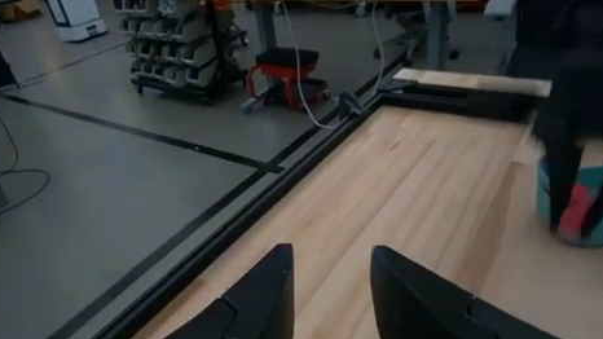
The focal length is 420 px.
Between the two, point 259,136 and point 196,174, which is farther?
point 259,136

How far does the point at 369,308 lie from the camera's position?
15.87 inches

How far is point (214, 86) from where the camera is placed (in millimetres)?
3285

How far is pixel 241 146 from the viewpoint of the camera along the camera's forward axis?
2.620m

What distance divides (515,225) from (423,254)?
11.6cm

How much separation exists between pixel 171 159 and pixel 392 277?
2.628m

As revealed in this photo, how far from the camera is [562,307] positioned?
1.238 ft

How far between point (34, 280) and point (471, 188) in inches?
75.93

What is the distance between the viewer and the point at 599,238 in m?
0.424

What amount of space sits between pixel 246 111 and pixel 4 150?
178.5 centimetres

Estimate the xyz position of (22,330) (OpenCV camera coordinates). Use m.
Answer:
(-1.079, 0.622, 1.550)

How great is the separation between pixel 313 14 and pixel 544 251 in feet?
16.548

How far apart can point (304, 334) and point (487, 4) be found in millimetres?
1810

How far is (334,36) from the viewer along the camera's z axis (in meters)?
4.345

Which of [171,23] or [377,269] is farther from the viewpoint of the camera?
[171,23]

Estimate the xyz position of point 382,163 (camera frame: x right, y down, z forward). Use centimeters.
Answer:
(12.0, -0.8, 62.6)

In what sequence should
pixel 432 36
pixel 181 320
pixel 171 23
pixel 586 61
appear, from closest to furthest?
pixel 586 61
pixel 181 320
pixel 432 36
pixel 171 23

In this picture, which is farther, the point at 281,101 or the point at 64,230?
the point at 281,101

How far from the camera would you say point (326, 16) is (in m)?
5.048

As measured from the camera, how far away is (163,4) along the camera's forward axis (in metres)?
2.962

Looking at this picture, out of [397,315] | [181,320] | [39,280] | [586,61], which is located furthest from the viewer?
[39,280]

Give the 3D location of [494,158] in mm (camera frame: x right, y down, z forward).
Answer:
(275, -15, 602)

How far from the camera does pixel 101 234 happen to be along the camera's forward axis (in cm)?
201.0
